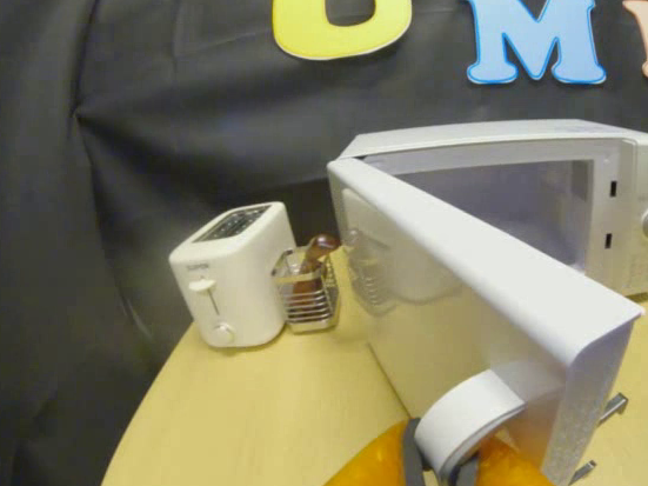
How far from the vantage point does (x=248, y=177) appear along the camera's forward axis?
2.630 feet

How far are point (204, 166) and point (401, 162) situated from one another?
21.20 inches

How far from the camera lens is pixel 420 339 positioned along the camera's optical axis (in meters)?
0.208

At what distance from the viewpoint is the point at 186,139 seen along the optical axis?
0.775 m

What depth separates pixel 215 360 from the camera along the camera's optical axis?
53.7cm

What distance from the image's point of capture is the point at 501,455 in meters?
0.097

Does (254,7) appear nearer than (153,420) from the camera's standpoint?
No

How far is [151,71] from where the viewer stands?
0.728m

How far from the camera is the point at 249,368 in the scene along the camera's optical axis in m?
0.501

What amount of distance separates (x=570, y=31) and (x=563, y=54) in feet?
0.271

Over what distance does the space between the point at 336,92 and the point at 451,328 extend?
0.707 meters

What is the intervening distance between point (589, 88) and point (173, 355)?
1076mm

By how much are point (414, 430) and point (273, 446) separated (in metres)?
0.306

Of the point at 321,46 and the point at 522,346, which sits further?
the point at 321,46

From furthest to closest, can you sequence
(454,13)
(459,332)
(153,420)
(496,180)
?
(454,13) > (496,180) > (153,420) > (459,332)

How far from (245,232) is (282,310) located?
0.143 meters

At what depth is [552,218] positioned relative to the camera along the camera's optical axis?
496 millimetres

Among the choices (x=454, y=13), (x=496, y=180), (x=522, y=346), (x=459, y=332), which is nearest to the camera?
(x=522, y=346)

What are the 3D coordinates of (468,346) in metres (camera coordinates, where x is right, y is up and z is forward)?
(0.057, -0.048, 0.138)

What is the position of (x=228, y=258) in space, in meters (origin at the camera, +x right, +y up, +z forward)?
(-0.130, -0.021, 0.498)

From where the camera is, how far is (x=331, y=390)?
16.86 inches

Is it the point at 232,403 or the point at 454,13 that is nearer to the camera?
the point at 232,403

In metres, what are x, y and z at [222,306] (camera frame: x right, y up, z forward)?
(-0.148, -0.098, 0.520)
